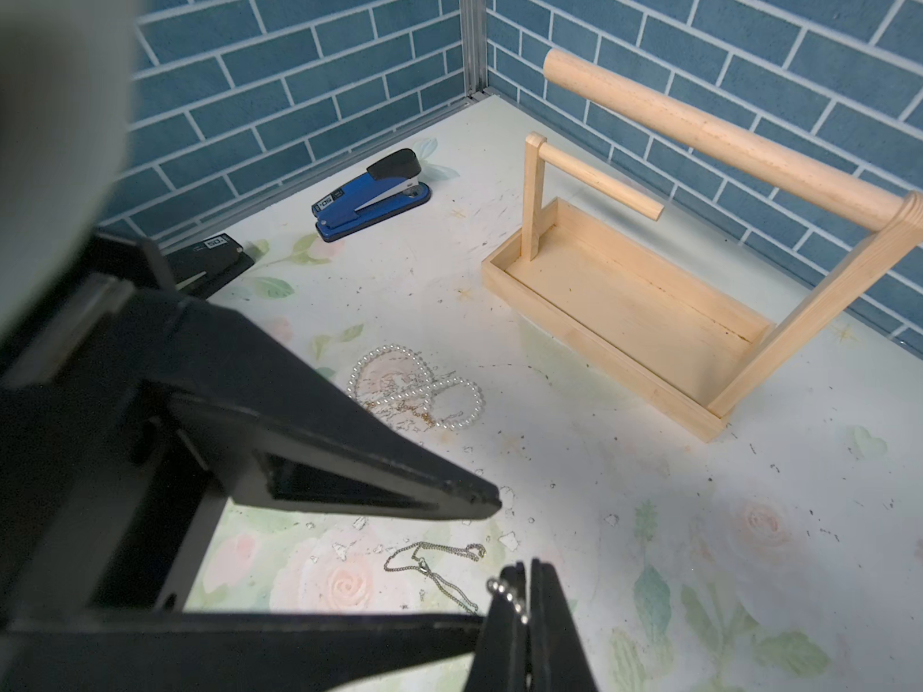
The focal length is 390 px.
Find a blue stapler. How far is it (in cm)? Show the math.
Position in the image: (376, 195)
Endpoints: (316, 217), (419, 173)
Size in the image = √((419 - 316)² + (217 - 173)²) = 112 px
Real size ≈ 14.4 cm
Depth = focal length · real size / size in the image = 390 · 14.4 / 112 = 50.1 cm
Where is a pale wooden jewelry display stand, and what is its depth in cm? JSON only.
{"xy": [684, 344], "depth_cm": 46.0}
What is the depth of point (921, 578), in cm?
35.0
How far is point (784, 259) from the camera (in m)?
0.555
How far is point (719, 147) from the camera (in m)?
0.234
